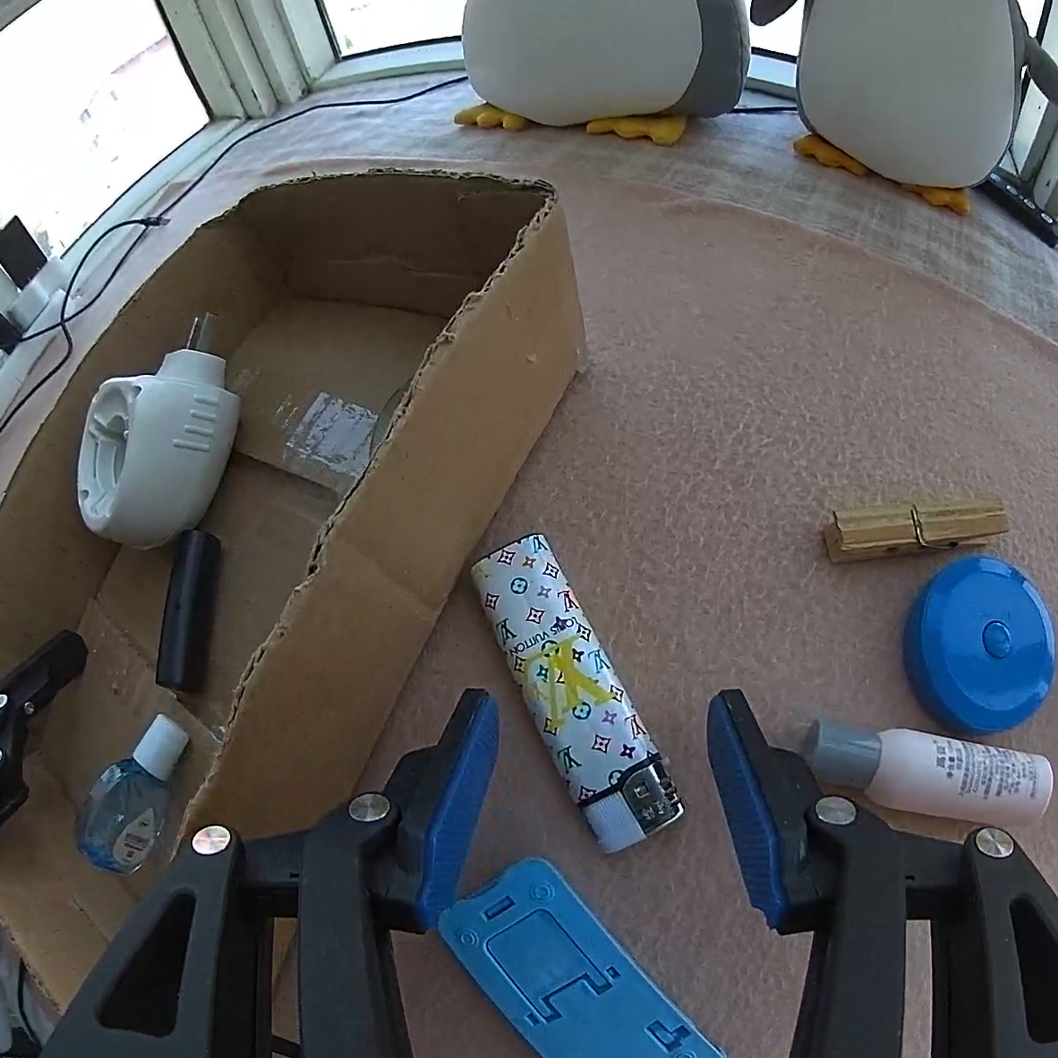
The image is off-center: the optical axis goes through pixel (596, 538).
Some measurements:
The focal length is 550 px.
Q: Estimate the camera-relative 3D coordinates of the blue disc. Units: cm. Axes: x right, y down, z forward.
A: (9.9, 2.3, 11.9)
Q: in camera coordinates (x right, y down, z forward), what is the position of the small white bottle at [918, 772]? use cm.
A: (7.3, 4.9, 10.6)
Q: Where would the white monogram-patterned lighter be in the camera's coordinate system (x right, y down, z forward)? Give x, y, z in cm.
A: (-0.3, 3.9, 12.4)
